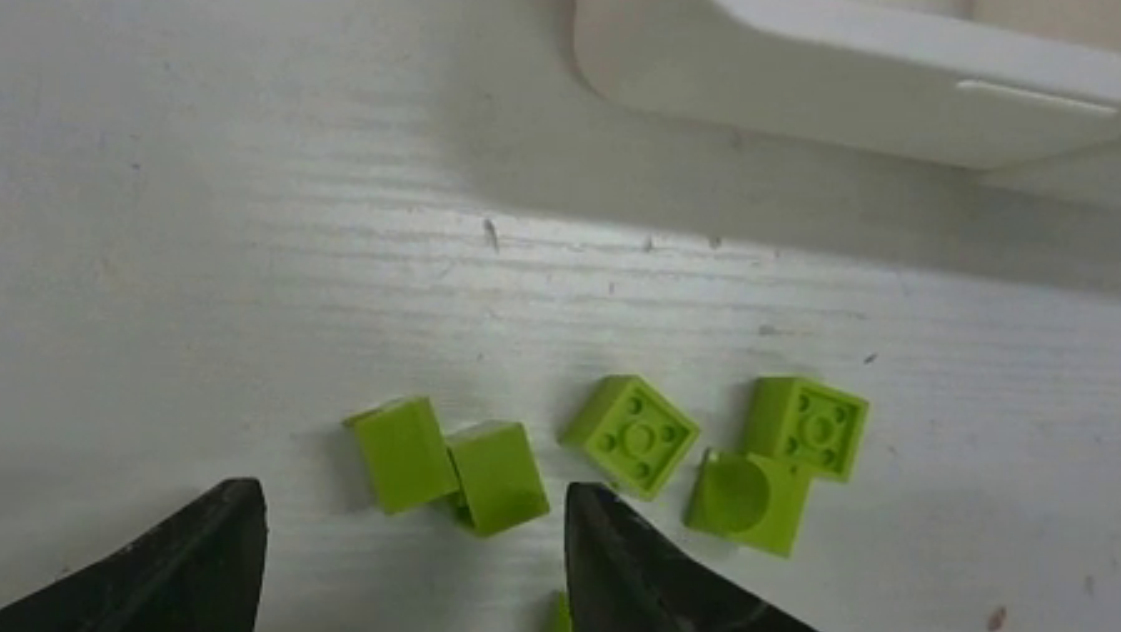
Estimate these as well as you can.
In terms of the image's left and right, which way does the lime-green lego brick near column 635, row 433 go to reach the green brick near column 805, row 425?
1: left 2: right
2: right
Does the lime-green lego brick near column 635, row 433 have a width above 40 millimeters?
1: Yes 2: No
2: No
Quick one: the green brick near column 805, row 425 narrower than 8.7 millimeters?
1: No 2: Yes
1: No
